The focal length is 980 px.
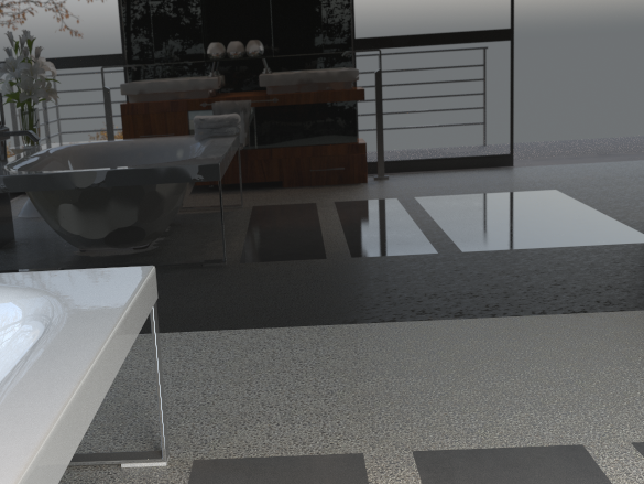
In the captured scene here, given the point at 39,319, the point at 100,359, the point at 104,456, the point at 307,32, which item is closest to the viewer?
the point at 100,359

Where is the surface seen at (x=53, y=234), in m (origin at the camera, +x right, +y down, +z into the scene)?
(-0.99, -0.03, 3.56)

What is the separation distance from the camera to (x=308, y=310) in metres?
3.64

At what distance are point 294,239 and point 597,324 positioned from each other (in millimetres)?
1113

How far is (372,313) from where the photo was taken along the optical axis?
3653 millimetres

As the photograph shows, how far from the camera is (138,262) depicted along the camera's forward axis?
3.59 meters

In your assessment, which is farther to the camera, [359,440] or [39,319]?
[359,440]

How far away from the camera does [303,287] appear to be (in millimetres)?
3626

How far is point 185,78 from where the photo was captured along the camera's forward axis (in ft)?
11.4

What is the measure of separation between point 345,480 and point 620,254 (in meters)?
1.76

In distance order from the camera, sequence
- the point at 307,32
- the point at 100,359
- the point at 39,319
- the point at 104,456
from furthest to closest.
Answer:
the point at 307,32 > the point at 104,456 > the point at 39,319 > the point at 100,359

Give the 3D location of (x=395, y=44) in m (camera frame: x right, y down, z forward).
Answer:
(0.25, -0.68, 3.48)

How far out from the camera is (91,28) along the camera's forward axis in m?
3.43

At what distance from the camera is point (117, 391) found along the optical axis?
2.99 m

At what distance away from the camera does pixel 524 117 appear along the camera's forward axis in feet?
11.6

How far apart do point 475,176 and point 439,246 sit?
0.91 ft

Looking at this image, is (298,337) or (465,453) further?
(298,337)

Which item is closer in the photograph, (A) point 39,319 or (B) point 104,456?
(A) point 39,319

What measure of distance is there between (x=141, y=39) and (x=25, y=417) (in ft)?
7.52

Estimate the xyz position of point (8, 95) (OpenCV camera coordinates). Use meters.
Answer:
(-1.13, -0.53, 3.46)

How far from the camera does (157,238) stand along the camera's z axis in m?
3.57

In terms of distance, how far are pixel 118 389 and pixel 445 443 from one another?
108 centimetres

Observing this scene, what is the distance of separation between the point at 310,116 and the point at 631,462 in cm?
169
